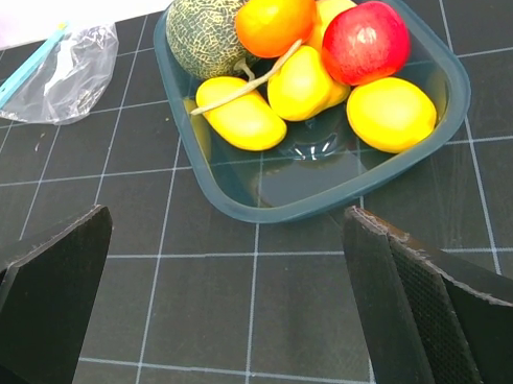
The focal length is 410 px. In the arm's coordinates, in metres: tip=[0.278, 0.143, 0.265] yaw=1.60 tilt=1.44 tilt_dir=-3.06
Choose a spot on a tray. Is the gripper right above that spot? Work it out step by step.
Tray: pixel (321, 167)
Spot straight below the gripper: (332, 336)
Offset right in the picture ≈ 0.010 m, ignoring height (the point only appears left of the landing spot because of the viewpoint)
Offset up in the picture ≈ 0.166 m
Picture right, in the arm's axes = (cos(yaw), sin(yaw)) = (cos(1.60), sin(1.60)) = (-0.029, 1.000)
Picture up, in the arm's axes = (-sin(yaw), cos(yaw)) = (-1.000, -0.029)
Move = offset right × picture right + offset up × picture up = 0.010 × (-0.029, 1.000) + 0.166 × (-1.000, -0.029) = (-0.166, 0.005) m
Goal = tip + move = (0.278, 0.143) + (-0.166, 0.005) = (0.112, 0.148) m
Distance to move = √((-0.166)² + 0.005²) = 0.166 m
Lined up (within 0.02 m)? 0.166 ≥ 0.02, so no
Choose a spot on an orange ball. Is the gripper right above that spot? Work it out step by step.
Orange ball: pixel (277, 18)
Spot straight below the gripper: (332, 336)
Offset right in the picture ≈ 0.002 m
Offset up in the picture ≈ 0.260 m
Picture right, in the arm's axes = (cos(yaw), sin(yaw)) = (cos(1.60), sin(1.60)) = (-0.029, 1.000)
Picture up, in the arm's axes = (-sin(yaw), cos(yaw)) = (-1.000, -0.029)
Move = offset right × picture right + offset up × picture up = 0.002 × (-0.029, 1.000) + 0.260 × (-1.000, -0.029) = (-0.260, -0.006) m
Goal = tip + move = (0.278, 0.143) + (-0.260, -0.006) = (0.018, 0.137) m
Distance to move = √((-0.260)² + (-0.006)²) = 0.260 m
Lined up (within 0.02 m)? 0.260 ≥ 0.02, so no
